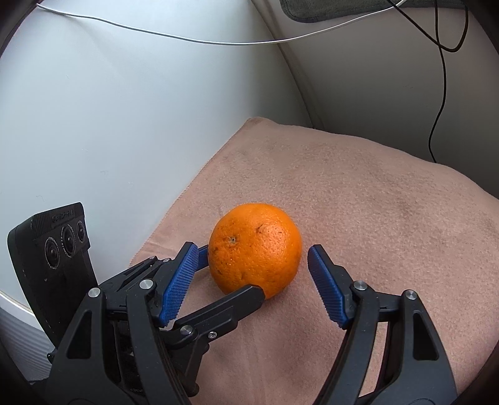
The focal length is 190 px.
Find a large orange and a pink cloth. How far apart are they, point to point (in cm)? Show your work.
Large orange: pixel (255, 244), depth ≈ 10.6 cm
Pink cloth: pixel (402, 221), depth ≈ 10.5 cm
Gap across the image ≈ 10.6 cm
Depth gap = 10.6 - 10.5 = 0.1 cm
Straight-line distance = sqrt(gap across the image^2 + depth gap^2) = sqrt(10.6^2 + 0.1^2) = 10.6 cm
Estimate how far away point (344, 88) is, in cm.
24.4
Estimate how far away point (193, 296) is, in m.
0.153
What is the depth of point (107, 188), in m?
0.160
